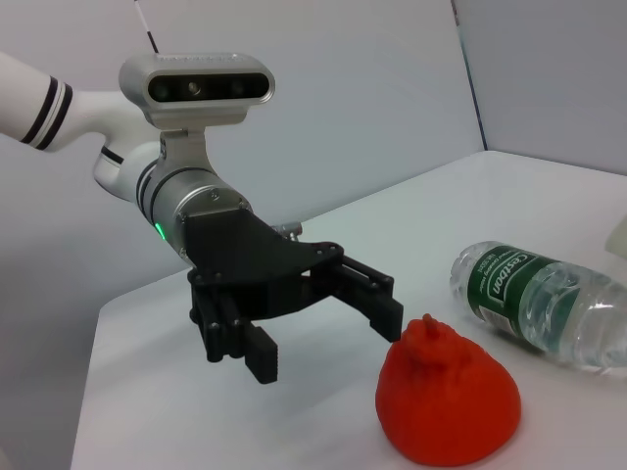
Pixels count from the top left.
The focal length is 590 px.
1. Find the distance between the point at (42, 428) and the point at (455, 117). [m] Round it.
It comes to 0.74 m.
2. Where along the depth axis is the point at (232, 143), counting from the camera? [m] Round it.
I'd estimate 0.81 m.
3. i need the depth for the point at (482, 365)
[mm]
Approximately 344 mm.
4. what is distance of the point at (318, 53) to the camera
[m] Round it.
Maybe 0.80 m.
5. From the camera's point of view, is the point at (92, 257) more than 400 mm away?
Yes
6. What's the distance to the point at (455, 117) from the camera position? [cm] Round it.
The depth is 87 cm.
